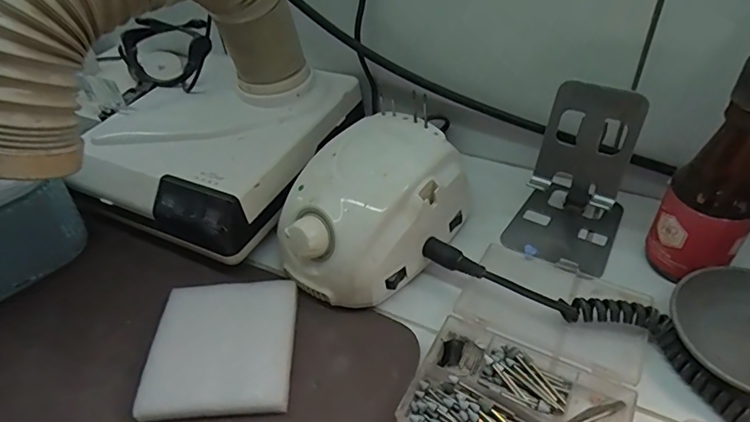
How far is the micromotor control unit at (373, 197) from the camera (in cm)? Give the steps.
Edge pixels: (296, 283), (445, 134)
Actual size ≈ 15.7 cm
Size in pixels = √((445 − 296)² + (283 − 134)²) = 211 px
Focal length ≈ 490 px
Depth = focal length × actual size / size in pixels = 490 × 15.7 / 211 = 36.5 cm
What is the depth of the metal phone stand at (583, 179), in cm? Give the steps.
Edge pixels: (606, 86), (549, 262)
Actual size ≈ 13.2 cm
Size in pixels = √((606 − 549)² + (262 − 86)²) = 185 px
Depth = focal length × actual size / size in pixels = 490 × 13.2 / 185 = 35.0 cm
